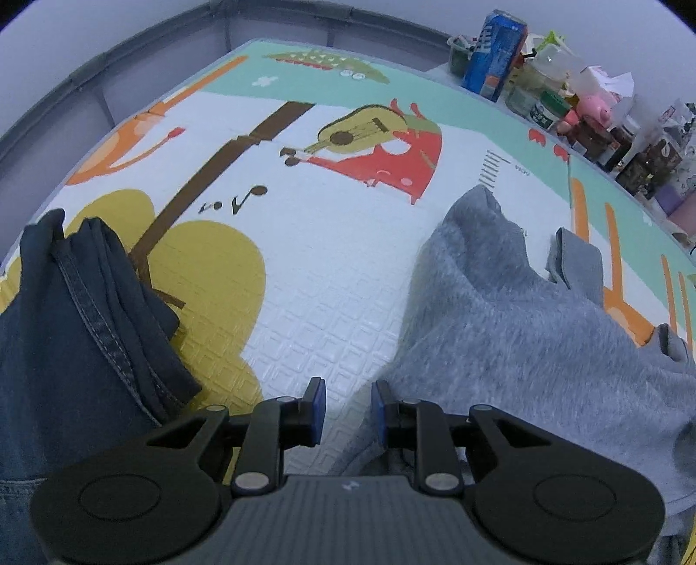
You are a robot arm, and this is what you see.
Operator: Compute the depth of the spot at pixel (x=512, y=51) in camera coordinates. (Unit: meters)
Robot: Close to 0.312 m.
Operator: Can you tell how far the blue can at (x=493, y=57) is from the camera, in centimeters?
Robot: 33.1 cm or so.
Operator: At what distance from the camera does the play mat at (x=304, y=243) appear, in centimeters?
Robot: The depth is 24.5 cm.
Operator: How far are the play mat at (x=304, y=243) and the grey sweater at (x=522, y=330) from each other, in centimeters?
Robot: Roughly 17.0 cm.
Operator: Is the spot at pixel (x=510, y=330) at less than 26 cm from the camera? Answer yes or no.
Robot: yes
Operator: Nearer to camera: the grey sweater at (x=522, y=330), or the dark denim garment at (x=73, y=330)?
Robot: The closer one is the dark denim garment.
